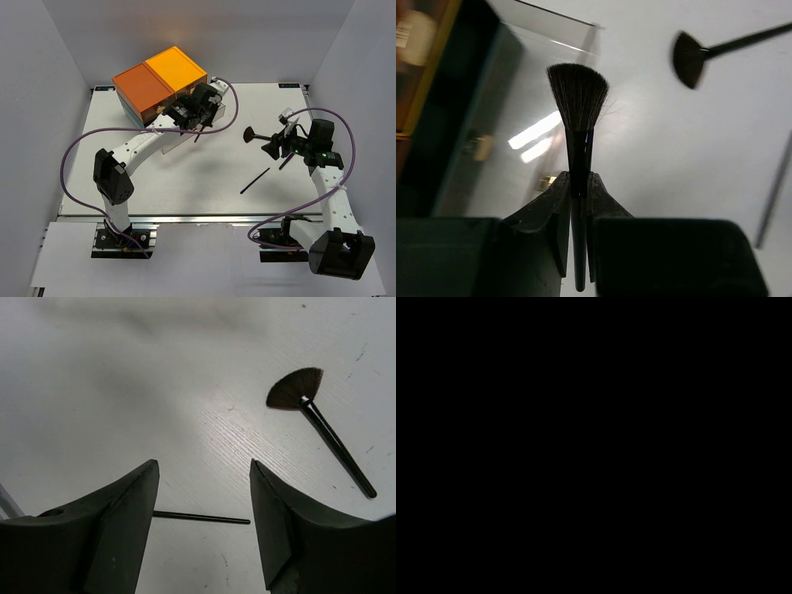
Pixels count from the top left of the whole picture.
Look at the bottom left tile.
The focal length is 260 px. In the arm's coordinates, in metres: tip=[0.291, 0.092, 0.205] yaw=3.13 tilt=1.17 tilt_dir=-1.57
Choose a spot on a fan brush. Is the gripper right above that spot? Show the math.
Fan brush: at (296, 389)
Where the gripper would land: (214, 492)
Error right in the picture ≈ 0.107 m
Error up in the picture ≈ 0.132 m
Picture right, in the arm's axes = (cos(yaw), sin(yaw)) = (cos(3.13), sin(3.13)) = (-1.000, 0.012)
Picture up, in the arm's axes = (-sin(yaw), cos(yaw)) = (-0.012, -1.000)
Move = error right × picture right + error up × picture up = 0.107 × (-1.000, 0.012) + 0.132 × (-0.012, -1.000) = (-0.109, -0.131) m
Goal = tip + move = (0.291, 0.092) + (-0.109, -0.131) = (0.182, -0.039) m
Length of the move = √((-0.109)² + (-0.131)²) = 0.170 m
Lined up (within 0.02 m)? 0.170 ≥ 0.02, so no
